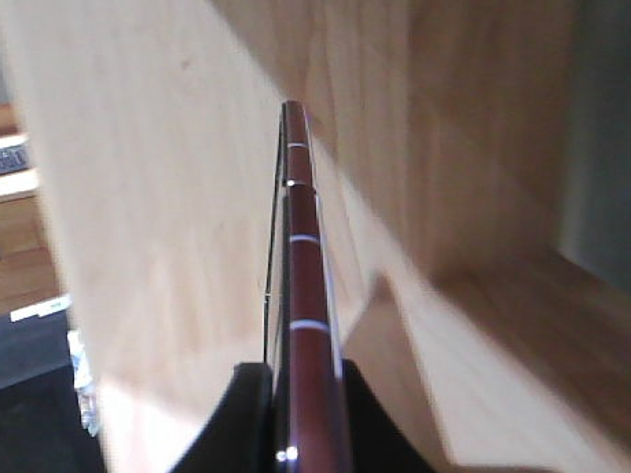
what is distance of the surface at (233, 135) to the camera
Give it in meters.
0.320 m or so.
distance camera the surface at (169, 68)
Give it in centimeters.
The camera is 29.7 cm from the surface at (169, 68).
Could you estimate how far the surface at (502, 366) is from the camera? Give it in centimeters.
The camera is 35.7 cm from the surface at (502, 366).
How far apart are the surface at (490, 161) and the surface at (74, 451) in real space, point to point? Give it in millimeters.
About 1145 mm.
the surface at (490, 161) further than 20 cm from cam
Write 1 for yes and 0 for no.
1
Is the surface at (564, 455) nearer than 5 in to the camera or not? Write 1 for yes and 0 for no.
0
